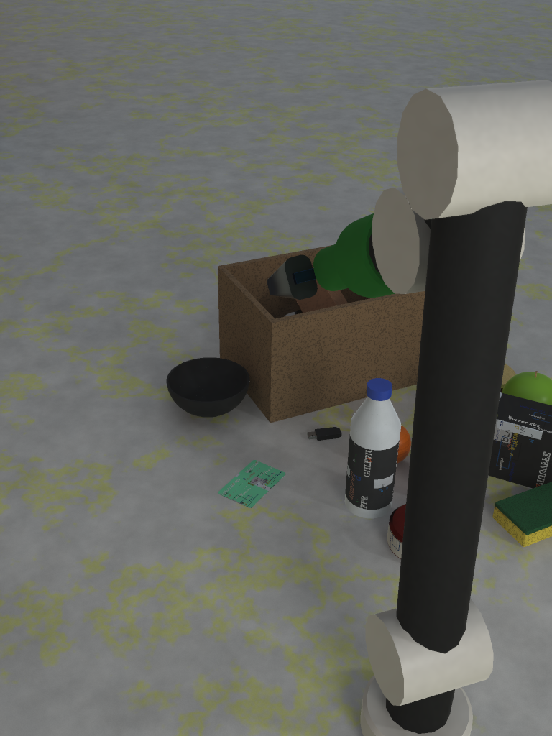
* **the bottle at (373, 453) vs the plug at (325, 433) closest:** The bottle
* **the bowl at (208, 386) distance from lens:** 1297mm
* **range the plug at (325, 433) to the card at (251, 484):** 148mm
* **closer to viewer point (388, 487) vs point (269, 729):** Point (269, 729)
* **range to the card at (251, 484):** 1114mm
